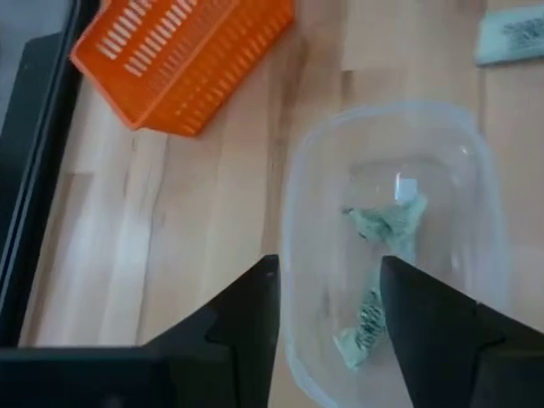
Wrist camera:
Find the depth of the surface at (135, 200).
30.4cm.
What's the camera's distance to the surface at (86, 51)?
29.2cm.
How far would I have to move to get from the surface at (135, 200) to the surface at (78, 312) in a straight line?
10.1cm.
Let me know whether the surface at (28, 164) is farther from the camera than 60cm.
No.
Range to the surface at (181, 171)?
28.8cm.
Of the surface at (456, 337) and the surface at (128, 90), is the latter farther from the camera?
Yes.
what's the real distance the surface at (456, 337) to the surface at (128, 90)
30.2cm.
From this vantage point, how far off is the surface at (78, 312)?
30.4cm.
